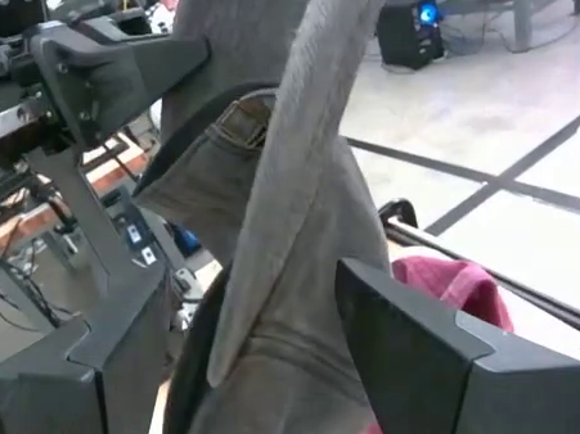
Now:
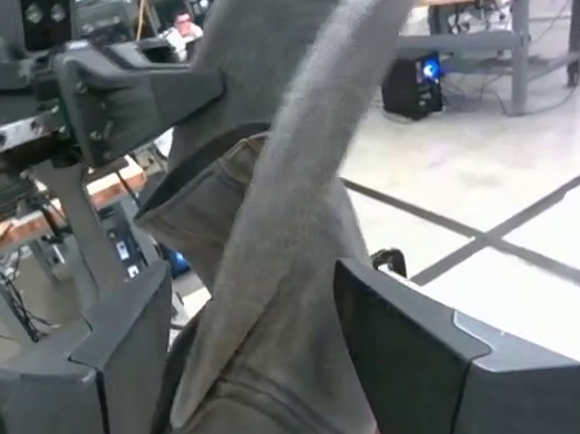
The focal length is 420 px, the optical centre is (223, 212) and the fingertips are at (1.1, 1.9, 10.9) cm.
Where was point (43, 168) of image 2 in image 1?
[35, 156]
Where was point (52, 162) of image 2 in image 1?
[43, 148]
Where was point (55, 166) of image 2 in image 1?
[47, 152]
